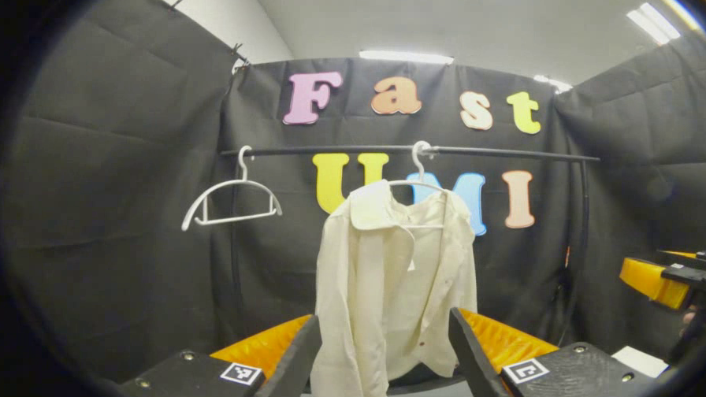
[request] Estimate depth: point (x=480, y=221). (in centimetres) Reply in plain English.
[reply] The depth of point (x=480, y=221) is 100 centimeters.
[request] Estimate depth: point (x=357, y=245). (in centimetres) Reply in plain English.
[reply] The depth of point (x=357, y=245) is 44 centimeters.
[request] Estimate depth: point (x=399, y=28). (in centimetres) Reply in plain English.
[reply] The depth of point (x=399, y=28) is 188 centimeters.
